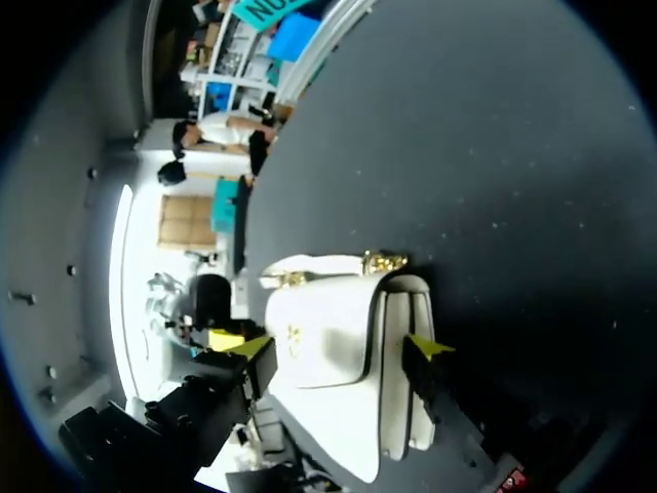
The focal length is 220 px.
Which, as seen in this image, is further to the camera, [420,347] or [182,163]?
[182,163]

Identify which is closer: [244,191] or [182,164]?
[244,191]

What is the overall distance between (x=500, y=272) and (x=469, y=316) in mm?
29

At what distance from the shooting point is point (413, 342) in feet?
0.30

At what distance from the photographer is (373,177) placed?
0.560 ft

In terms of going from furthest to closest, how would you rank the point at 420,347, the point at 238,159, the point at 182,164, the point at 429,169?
1. the point at 238,159
2. the point at 182,164
3. the point at 429,169
4. the point at 420,347

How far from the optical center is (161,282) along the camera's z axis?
1.14m

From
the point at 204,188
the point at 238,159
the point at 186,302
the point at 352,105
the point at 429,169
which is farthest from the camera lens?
the point at 238,159

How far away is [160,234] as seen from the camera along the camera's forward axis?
7.674 feet

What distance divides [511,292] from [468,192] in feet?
0.19

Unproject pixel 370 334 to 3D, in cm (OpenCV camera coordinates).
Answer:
(1.4, 3.8, 9.8)

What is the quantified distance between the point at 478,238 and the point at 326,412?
0.453 ft

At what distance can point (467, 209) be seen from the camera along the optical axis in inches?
4.01

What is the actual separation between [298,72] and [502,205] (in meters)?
0.81

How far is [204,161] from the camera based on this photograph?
2.83 meters

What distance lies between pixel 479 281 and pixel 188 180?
140.09 inches

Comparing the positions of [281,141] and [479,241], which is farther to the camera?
[281,141]

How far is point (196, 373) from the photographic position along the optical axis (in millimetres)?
60

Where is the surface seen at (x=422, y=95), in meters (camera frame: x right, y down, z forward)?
(0.062, -0.120, 0.122)

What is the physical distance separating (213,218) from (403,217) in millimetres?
1465

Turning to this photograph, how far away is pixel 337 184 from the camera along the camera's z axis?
219mm

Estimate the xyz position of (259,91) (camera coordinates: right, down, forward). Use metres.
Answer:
(-1.103, -2.243, 2.217)

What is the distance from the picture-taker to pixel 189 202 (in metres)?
2.64
